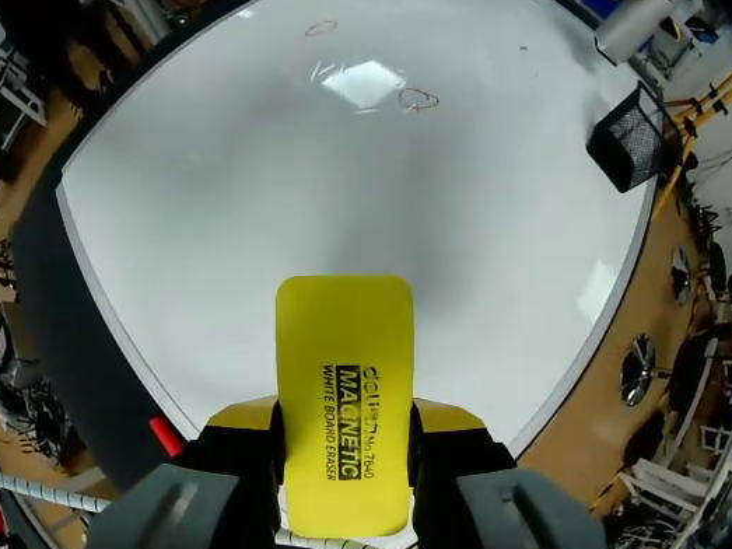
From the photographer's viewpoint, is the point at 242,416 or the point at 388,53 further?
the point at 388,53

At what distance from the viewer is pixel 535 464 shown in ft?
0.661

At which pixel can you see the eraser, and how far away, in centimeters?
[345,387], 9.5 centimeters

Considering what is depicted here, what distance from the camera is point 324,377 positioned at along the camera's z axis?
0.095 metres

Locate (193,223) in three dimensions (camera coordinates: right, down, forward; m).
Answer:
(-0.142, -0.043, 0.213)

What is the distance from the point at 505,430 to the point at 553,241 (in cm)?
16.4

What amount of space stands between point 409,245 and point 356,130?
0.108 meters

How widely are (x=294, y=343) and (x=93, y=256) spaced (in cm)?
27.8

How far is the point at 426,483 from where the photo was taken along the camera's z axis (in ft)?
0.218

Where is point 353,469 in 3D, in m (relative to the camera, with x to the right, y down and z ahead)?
(-0.003, 0.069, 0.089)

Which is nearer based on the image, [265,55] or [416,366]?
[416,366]

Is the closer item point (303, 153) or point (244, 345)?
point (244, 345)

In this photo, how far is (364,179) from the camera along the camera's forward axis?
0.728 feet

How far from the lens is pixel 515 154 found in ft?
0.760

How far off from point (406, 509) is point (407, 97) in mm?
295

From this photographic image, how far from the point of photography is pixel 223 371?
19.7cm

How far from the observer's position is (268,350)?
20.1 cm

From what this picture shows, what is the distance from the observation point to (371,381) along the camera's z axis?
0.097 metres
